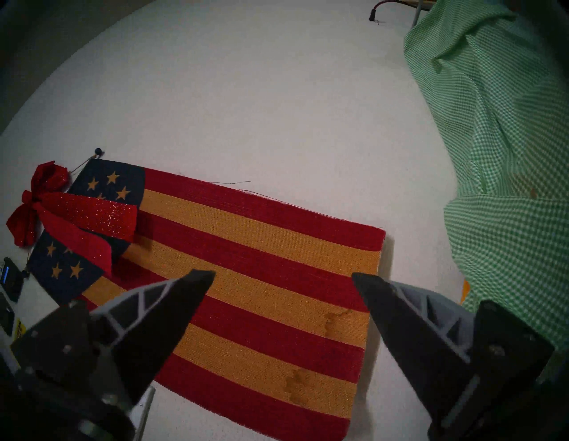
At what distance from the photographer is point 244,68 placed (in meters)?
0.657

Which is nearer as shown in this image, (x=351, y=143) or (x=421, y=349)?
(x=421, y=349)

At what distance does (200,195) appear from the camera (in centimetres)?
42.0

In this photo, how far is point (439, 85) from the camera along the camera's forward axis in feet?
1.633

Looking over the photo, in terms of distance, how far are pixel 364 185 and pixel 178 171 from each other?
1.311 feet

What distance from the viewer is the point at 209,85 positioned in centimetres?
62.1

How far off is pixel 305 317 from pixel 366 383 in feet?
0.420

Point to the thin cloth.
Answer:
(499, 154)

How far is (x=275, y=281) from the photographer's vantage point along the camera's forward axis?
34.5cm

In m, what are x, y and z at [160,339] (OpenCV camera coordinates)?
(-0.045, 0.044, 0.072)

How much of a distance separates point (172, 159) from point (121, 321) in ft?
1.622

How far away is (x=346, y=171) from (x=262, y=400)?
1.385ft

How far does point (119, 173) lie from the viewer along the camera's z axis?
465mm

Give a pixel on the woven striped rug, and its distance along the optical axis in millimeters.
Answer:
(252, 277), 348 millimeters

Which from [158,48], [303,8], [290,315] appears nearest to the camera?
[290,315]

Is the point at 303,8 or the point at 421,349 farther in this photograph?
the point at 303,8

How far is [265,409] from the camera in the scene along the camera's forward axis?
0.247 metres

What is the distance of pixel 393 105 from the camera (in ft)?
1.789

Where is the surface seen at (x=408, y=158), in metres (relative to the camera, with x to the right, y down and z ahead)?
(0.281, -0.135, 0.459)
